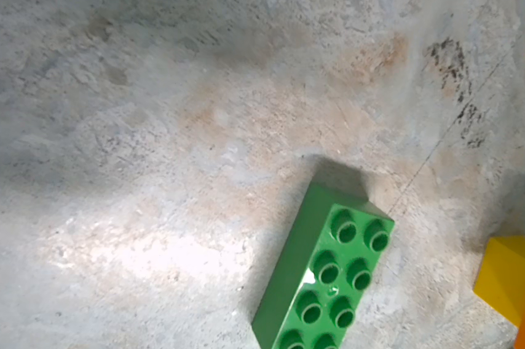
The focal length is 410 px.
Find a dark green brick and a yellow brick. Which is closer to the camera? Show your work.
Dark green brick: at (340, 235), depth ~ 15.3 cm
Yellow brick: at (521, 262), depth ~ 20.5 cm
Depths: 15.3 < 20.5
Closer to the camera: dark green brick
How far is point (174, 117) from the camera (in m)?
0.136
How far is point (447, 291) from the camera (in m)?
0.220
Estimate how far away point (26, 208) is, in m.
0.126
